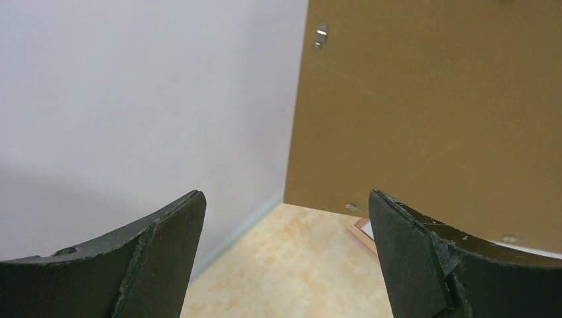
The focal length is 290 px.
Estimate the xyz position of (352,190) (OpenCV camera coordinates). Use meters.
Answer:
(0.079, 0.037, 0.338)

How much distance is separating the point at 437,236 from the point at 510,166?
27.4 centimetres

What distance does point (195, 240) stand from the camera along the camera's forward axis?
136mm

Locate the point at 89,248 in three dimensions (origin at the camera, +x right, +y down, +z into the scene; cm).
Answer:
(-5.4, 2.4, 7.7)

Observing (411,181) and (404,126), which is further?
(411,181)

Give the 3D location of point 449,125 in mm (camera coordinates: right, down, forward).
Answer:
(157, -32, 273)

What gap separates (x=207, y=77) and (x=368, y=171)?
1.358 feet

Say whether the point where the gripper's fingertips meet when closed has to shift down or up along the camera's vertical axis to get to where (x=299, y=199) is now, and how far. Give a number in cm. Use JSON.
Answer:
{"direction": "down", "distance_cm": 3.1}

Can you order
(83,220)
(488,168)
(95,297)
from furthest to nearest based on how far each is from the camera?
(83,220) → (488,168) → (95,297)

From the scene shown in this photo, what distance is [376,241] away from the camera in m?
0.14

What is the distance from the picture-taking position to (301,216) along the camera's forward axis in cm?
71.8

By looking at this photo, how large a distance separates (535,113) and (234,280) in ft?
2.06

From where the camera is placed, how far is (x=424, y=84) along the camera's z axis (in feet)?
0.83

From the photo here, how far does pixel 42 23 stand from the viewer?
16.83 inches

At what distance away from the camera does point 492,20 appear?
217 mm

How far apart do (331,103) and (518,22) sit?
155mm

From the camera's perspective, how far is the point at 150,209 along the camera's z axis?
2.038 ft

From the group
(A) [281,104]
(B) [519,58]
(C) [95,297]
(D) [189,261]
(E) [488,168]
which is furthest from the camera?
(A) [281,104]

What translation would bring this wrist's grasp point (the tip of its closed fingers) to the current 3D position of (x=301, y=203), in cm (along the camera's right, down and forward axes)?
(1.9, 3.6, 21.3)

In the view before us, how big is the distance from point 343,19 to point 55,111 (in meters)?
0.50

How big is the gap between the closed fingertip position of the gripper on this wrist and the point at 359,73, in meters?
0.16

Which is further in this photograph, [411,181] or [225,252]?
[225,252]

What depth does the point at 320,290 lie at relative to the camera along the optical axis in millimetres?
566

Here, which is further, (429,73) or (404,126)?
(404,126)

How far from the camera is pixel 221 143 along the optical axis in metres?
0.66

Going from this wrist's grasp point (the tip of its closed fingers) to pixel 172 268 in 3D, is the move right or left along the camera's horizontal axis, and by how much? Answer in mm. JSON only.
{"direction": "left", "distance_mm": 43}

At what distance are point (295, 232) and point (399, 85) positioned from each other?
1.653 ft
